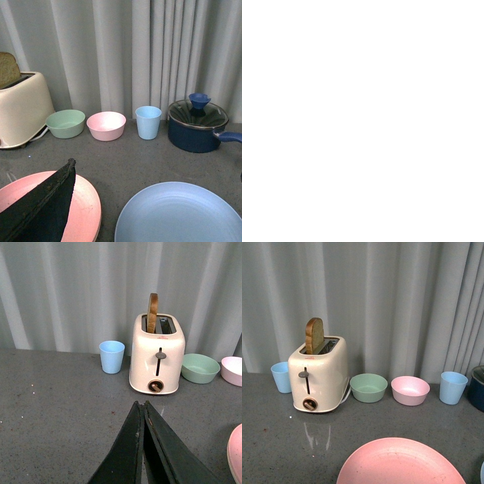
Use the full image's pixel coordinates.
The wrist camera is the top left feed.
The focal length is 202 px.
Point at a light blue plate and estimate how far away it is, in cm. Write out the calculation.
Position in the image: (180, 214)
Edge pixels: (121, 211), (236, 211)
Apparent span = 236 − 121 = 115 px
Real span ≈ 20.8 cm
Distance from the camera = focal length × real span / apparent span = 202 × 20.8 / 115 = 36.5 cm
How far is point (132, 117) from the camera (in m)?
0.72
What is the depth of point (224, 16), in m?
0.54
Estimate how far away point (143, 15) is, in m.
0.52
